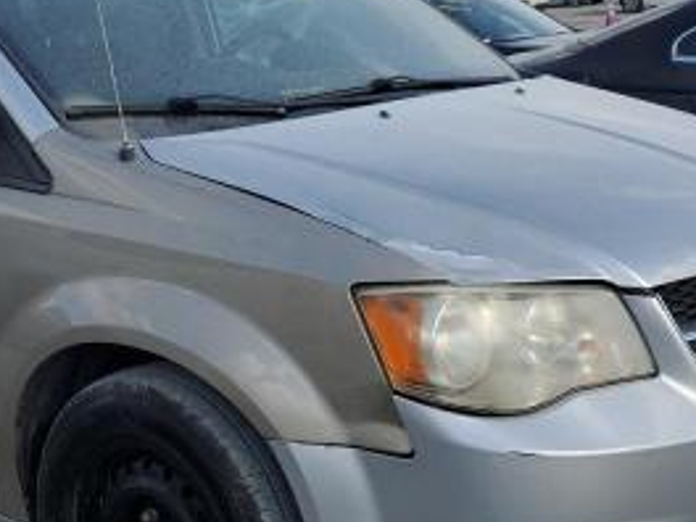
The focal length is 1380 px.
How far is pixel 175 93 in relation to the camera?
3097mm

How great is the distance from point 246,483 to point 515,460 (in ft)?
1.68

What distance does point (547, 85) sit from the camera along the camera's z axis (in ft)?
12.6

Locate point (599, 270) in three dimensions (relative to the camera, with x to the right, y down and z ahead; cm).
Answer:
(44, 2, 250)

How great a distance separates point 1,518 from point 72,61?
3.50ft

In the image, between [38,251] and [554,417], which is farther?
[38,251]

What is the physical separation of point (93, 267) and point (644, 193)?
3.64 feet

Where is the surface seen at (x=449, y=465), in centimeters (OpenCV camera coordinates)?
(17, 35, 237)

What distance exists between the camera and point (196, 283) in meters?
2.63

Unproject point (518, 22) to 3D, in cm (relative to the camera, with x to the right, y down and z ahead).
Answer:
(121, -171, 1015)

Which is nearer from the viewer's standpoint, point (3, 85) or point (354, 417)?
point (354, 417)

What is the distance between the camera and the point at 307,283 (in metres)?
2.49

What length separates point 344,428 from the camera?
96.6 inches

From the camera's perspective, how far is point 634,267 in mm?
2540

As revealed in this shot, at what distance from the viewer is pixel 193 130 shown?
296 cm

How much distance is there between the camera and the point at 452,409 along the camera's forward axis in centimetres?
239

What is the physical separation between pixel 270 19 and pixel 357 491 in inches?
61.6

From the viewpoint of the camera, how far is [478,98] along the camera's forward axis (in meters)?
3.49

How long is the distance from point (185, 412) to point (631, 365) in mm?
817

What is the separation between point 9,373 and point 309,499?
0.84m
